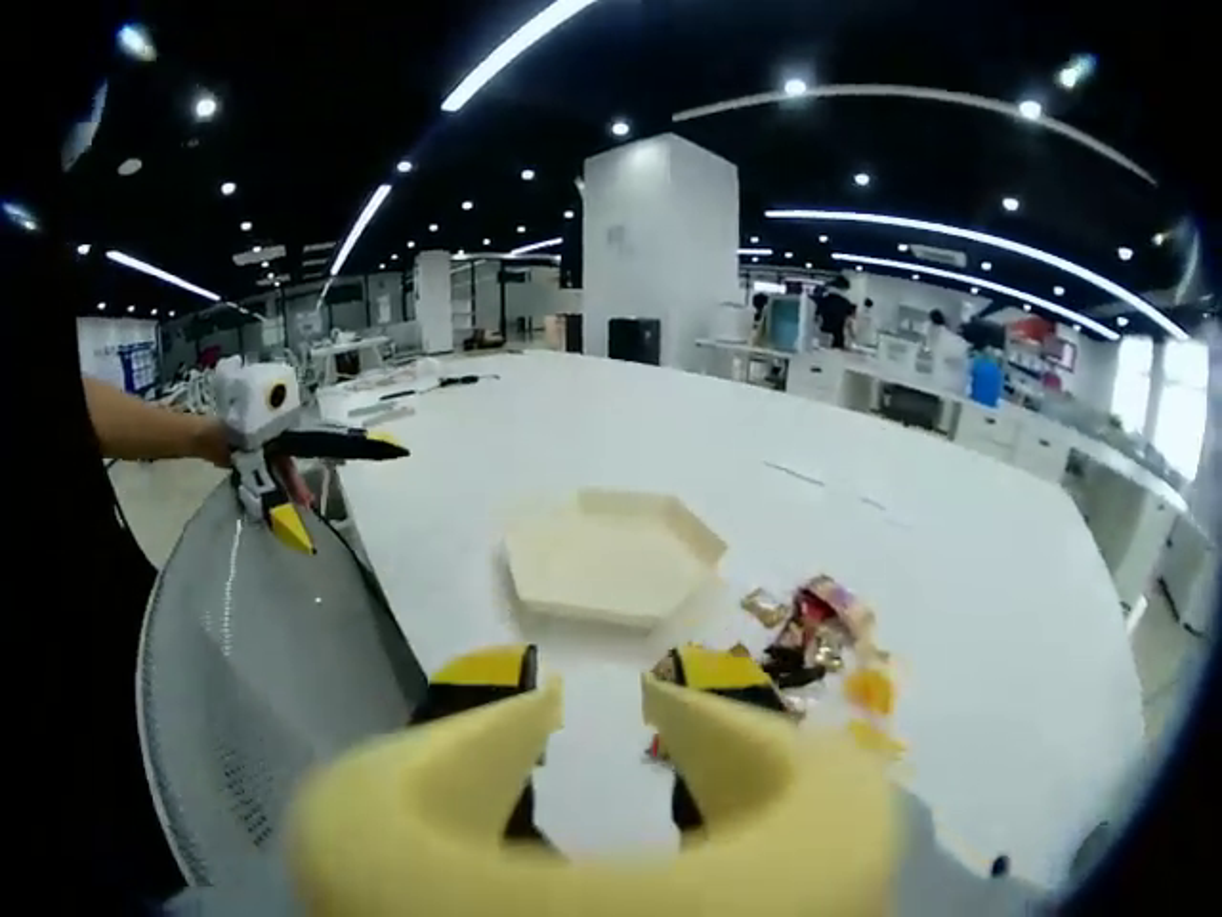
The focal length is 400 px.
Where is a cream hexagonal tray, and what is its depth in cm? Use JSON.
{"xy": [608, 554], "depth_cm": 40.2}
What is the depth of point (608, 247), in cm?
312.1
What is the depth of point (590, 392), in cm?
110.5
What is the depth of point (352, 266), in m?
4.750
